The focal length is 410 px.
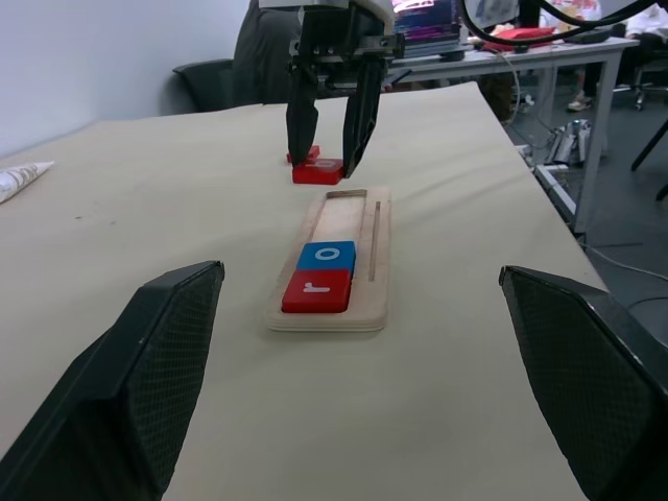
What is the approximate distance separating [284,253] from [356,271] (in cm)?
6.0

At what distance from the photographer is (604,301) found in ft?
0.234

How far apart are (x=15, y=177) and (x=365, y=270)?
451mm

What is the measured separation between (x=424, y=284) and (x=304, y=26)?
0.179 meters

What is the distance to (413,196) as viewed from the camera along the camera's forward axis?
1.023ft

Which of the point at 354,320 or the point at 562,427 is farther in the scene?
the point at 354,320

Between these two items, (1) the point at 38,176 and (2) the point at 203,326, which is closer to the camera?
(2) the point at 203,326

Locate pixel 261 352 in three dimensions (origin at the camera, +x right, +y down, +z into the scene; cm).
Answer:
(-3.3, 4.5, 18.8)

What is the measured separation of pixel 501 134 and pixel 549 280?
0.395 m

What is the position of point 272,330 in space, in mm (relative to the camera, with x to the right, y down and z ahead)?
(-29, 38, 201)

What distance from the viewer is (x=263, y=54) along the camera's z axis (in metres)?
0.891

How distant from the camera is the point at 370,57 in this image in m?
0.260

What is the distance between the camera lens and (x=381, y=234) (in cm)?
25.9

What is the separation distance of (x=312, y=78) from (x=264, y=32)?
0.705 meters

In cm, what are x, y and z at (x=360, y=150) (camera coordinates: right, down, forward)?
(2.0, -7.5, 29.6)

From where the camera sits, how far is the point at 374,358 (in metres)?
0.177

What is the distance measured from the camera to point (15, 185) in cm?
44.9

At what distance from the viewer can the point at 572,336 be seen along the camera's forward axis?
2.88 inches

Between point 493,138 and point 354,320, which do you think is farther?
point 493,138

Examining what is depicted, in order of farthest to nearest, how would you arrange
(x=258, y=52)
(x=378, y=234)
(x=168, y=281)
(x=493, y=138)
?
1. (x=258, y=52)
2. (x=493, y=138)
3. (x=378, y=234)
4. (x=168, y=281)

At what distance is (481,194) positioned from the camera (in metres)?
0.307

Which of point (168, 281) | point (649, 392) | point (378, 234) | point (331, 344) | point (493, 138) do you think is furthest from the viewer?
point (493, 138)

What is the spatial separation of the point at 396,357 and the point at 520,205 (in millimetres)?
174
